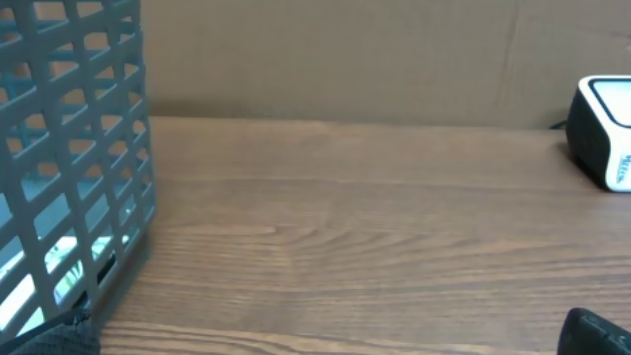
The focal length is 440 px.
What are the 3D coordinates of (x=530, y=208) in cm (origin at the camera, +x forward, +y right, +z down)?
(43.0, 21.3, 3.1)

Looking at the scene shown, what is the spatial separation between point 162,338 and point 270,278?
0.090 meters

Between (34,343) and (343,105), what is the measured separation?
22.33 inches

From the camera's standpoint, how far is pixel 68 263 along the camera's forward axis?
237 millimetres

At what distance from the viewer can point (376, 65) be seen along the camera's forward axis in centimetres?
58.7

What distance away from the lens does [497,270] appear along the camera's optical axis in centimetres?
35.4

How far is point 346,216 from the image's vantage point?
1.386ft

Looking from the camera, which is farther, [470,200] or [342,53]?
[342,53]

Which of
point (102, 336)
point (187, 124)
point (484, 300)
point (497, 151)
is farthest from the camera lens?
point (187, 124)

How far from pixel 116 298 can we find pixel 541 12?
1.816 ft

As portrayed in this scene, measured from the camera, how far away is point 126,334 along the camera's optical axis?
303 mm

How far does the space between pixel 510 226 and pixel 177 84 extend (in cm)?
48.1

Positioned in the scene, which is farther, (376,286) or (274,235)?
(274,235)

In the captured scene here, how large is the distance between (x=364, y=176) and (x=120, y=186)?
0.852 ft

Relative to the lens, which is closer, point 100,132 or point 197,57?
point 100,132

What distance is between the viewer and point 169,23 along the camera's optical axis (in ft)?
1.947

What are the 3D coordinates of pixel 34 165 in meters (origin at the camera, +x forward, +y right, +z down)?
(0.200, -0.128, -0.006)

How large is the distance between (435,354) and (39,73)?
10.86 inches

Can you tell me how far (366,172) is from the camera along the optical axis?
0.499 metres

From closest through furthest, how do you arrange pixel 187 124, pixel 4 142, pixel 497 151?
pixel 4 142 → pixel 497 151 → pixel 187 124

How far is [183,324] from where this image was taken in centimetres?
31.1

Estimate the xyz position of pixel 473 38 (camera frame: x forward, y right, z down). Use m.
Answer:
(0.555, 0.202, -0.177)

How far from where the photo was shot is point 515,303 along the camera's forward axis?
0.323m
